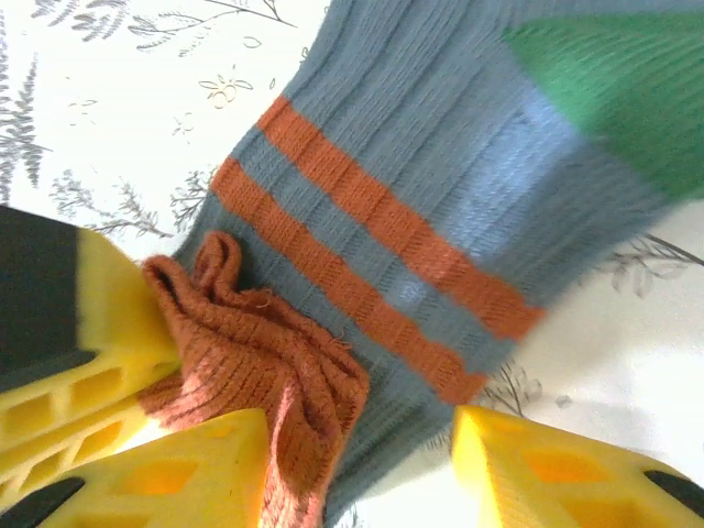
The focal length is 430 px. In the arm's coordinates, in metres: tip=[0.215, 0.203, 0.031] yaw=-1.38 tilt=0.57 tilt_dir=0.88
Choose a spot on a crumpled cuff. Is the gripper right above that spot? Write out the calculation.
Crumpled cuff: pixel (263, 374)
Going straight down, the gripper lands at: (380, 407)
Gap right in the picture ≈ -0.025 m
Gap up in the picture ≈ 0.010 m
Picture right, in the arm's axes = (cos(yaw), sin(yaw)) = (cos(-1.38), sin(-1.38)) = (0.190, -0.982)
Picture up, in the arm's axes = (-sin(yaw), cos(yaw)) = (0.982, 0.190)
Move = gap right × picture right + gap up × picture up = -0.025 × (0.190, -0.982) + 0.010 × (0.982, 0.190) = (0.005, 0.026) m
Target = tip + move = (0.215, 0.203) + (0.005, 0.026) = (0.220, 0.229) m
Length of the move = √(0.005² + 0.026²) = 0.026 m
Lined up (within 0.02 m)? 0.026 ≥ 0.02, so no
